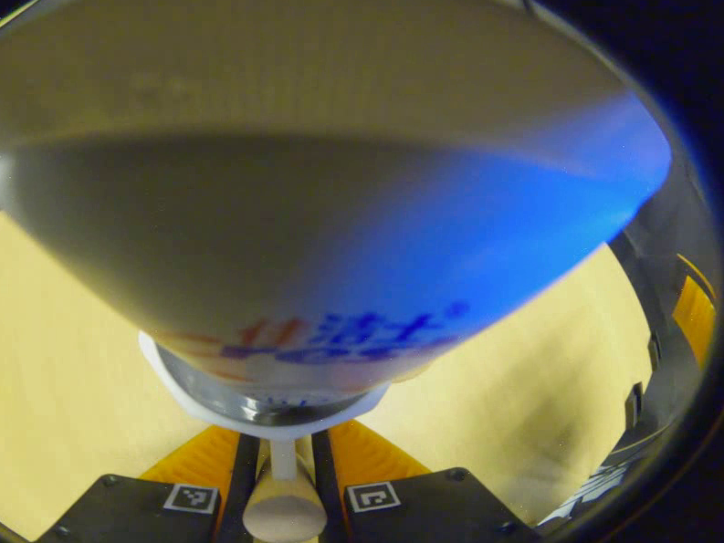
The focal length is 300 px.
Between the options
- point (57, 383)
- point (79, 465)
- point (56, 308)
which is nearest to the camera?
point (79, 465)

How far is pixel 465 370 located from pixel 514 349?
0.067m

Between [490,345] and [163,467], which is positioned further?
[490,345]

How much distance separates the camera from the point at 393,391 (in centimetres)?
20.4

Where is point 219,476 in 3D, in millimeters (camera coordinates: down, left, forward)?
(76, 39, 63)

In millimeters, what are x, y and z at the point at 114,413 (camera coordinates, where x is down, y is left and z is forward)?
(116, 163, 125)

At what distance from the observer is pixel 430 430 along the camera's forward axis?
192 mm

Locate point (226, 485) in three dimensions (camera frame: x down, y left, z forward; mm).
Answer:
(76, 35, 60)

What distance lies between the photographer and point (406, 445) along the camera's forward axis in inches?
7.16

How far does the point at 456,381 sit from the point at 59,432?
1.062 feet

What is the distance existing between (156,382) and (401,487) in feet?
0.596

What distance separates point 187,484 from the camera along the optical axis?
0.052 m

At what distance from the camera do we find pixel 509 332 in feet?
0.851

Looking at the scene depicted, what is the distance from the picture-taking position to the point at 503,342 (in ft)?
0.821

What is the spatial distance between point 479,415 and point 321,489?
19.2 cm

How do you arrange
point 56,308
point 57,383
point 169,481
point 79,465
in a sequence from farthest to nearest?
1. point 56,308
2. point 57,383
3. point 79,465
4. point 169,481

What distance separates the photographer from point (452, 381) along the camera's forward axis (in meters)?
0.217

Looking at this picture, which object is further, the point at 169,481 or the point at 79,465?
the point at 79,465

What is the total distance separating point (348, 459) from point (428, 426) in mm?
135

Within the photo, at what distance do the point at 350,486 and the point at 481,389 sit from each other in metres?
0.192

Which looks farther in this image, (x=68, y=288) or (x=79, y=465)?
(x=68, y=288)

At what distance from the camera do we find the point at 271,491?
0.060 m

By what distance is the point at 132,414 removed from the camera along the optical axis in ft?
0.430
